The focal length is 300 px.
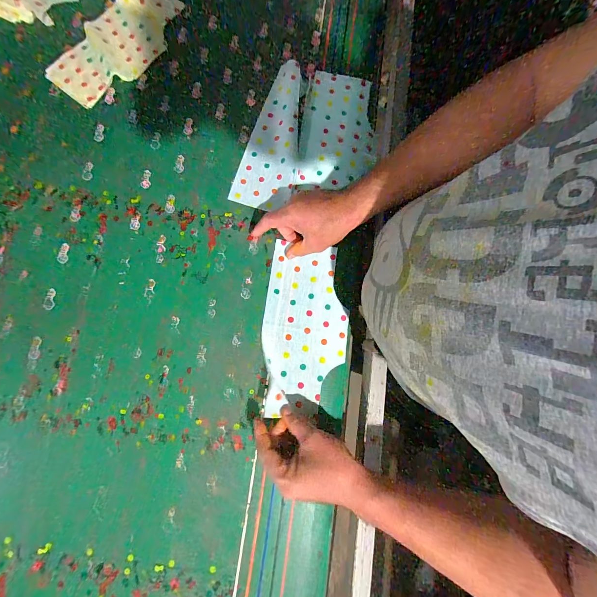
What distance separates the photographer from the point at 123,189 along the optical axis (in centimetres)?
51.4

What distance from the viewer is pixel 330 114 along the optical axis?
0.548 meters

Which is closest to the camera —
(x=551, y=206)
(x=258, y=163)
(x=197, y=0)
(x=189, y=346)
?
(x=551, y=206)

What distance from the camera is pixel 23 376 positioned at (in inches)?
17.80

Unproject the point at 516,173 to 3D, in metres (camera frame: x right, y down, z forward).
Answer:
(0.169, -0.097, 0.234)

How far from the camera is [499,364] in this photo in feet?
0.737

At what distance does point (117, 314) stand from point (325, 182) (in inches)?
16.11

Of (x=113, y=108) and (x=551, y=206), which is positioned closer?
(x=551, y=206)

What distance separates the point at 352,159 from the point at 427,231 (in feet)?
0.960

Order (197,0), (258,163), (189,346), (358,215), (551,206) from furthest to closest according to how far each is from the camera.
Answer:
(197,0)
(258,163)
(189,346)
(358,215)
(551,206)

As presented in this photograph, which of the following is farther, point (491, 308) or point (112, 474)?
point (112, 474)

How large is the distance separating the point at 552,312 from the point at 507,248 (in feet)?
0.182

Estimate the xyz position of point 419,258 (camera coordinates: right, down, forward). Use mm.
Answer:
(122, -41, 305)

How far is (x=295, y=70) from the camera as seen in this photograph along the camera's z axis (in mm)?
544

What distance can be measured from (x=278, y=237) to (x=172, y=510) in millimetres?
437

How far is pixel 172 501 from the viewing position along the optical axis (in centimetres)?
43.4

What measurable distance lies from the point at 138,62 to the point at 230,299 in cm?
49.3

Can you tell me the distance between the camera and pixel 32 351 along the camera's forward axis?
459mm

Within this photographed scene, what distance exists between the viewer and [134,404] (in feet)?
1.480

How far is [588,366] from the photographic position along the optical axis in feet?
0.575

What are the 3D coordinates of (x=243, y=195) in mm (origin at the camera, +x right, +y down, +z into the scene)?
(-96, -178, 516)

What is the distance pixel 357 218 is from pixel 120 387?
0.431 metres

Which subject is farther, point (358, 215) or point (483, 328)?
point (358, 215)
